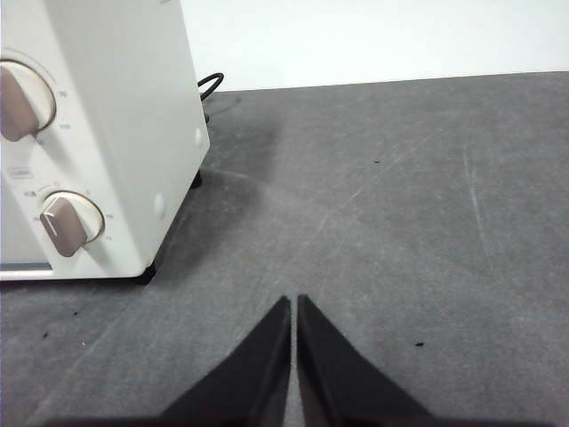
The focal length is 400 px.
### So which is further, point (x=243, y=398) or point (x=419, y=108)?
That would be point (x=419, y=108).

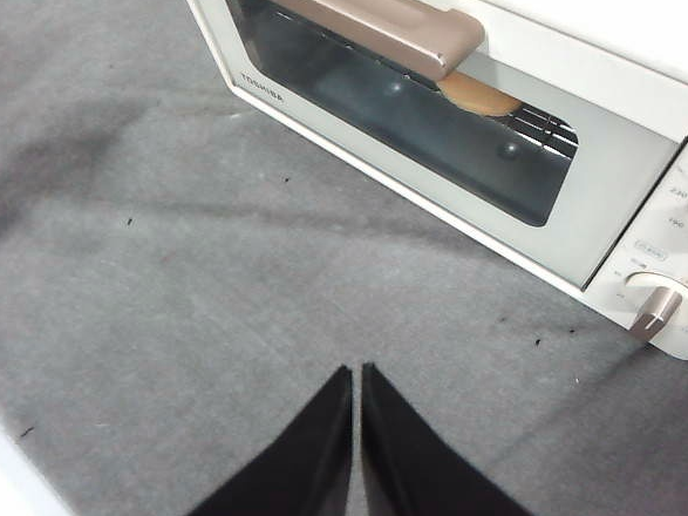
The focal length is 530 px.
### So which is further, point (x=311, y=285) or the handle at (x=367, y=29)?
That would be point (x=311, y=285).

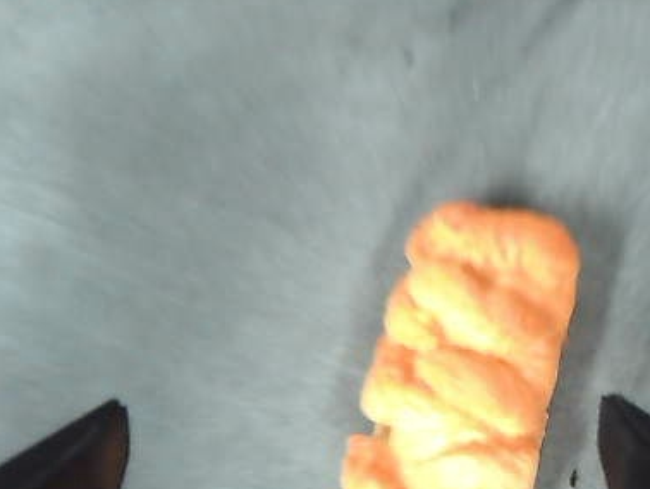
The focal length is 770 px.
### So which is further, the bread loaf at (x=465, y=374) or point (x=263, y=367)?
That would be point (x=263, y=367).

